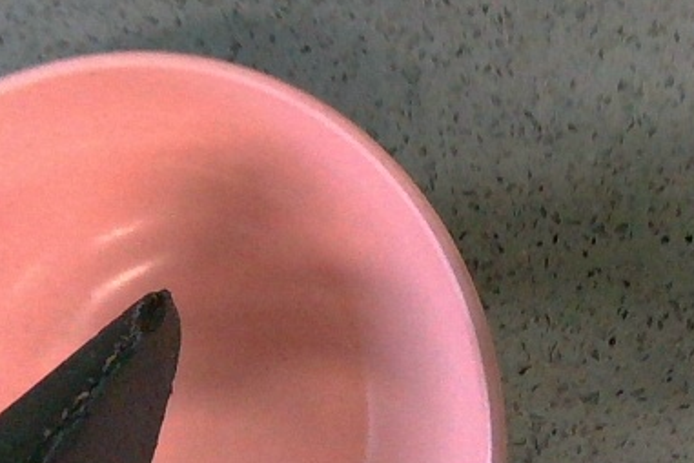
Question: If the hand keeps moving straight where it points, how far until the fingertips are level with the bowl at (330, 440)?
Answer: 33 millimeters

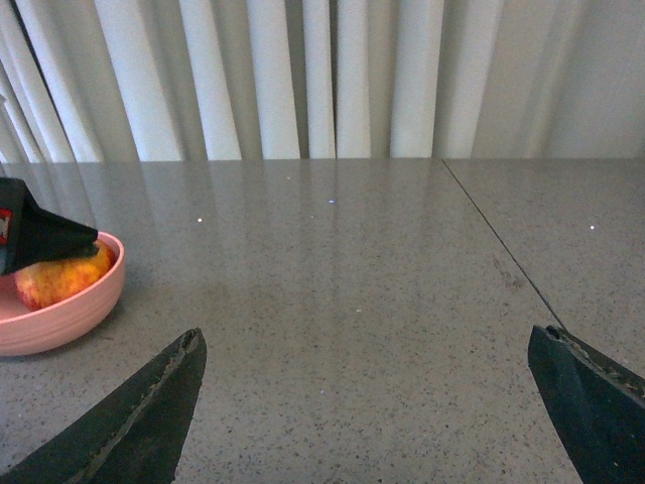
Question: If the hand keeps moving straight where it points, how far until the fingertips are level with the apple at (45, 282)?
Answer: 171 millimeters

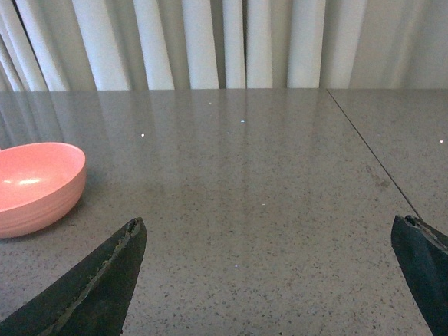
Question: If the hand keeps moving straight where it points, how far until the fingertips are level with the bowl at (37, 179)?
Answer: 237 millimeters

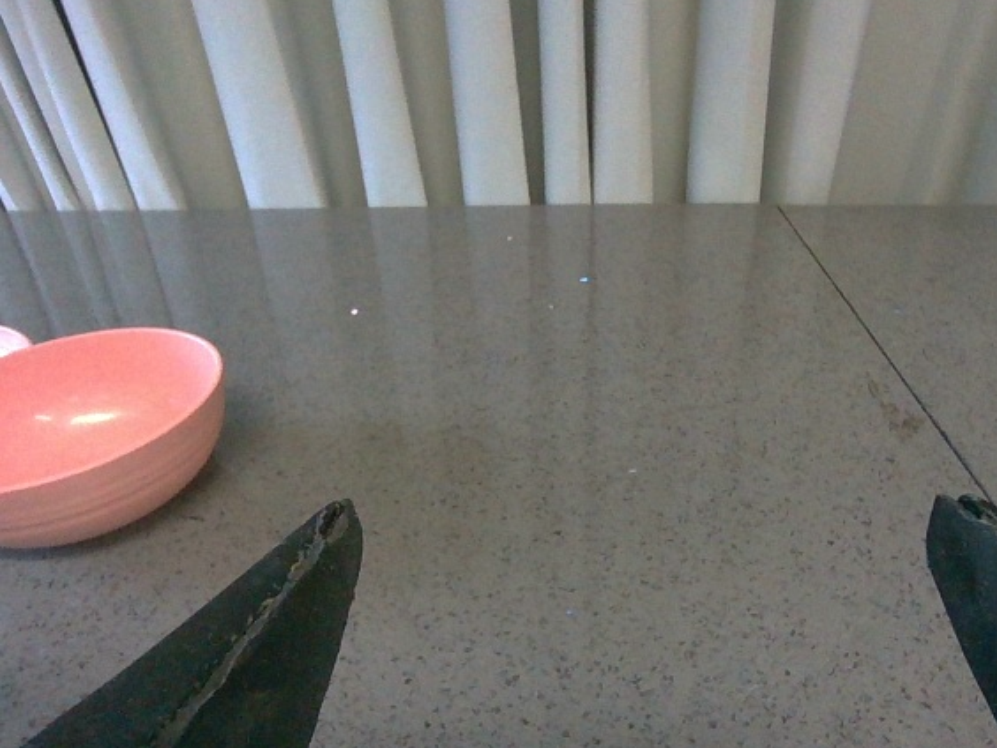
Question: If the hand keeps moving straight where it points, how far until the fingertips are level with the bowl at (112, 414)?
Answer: 236 millimeters

